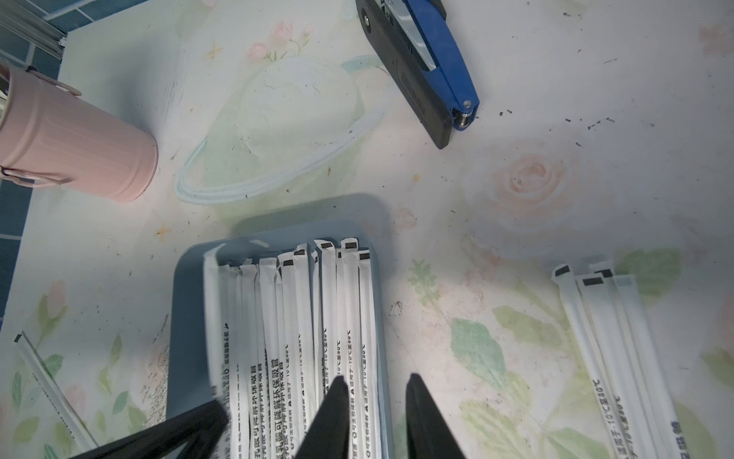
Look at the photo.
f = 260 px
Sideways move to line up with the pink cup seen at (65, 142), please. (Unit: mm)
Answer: left 298 mm
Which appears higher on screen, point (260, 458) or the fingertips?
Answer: the fingertips
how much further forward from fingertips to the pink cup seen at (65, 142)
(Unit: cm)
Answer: 19.7 cm
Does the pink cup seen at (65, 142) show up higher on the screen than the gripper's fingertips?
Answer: yes
